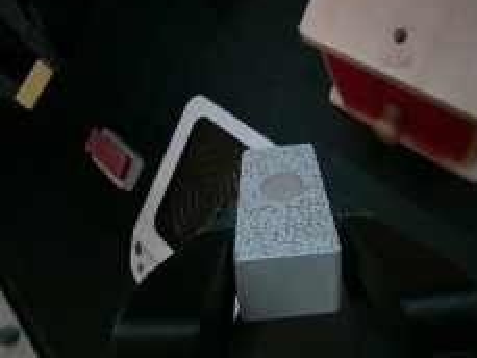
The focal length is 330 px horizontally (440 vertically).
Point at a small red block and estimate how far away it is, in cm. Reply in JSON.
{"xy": [117, 155], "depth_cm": 42.8}
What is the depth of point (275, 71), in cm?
37.9
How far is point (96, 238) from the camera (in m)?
0.46
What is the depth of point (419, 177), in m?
0.29
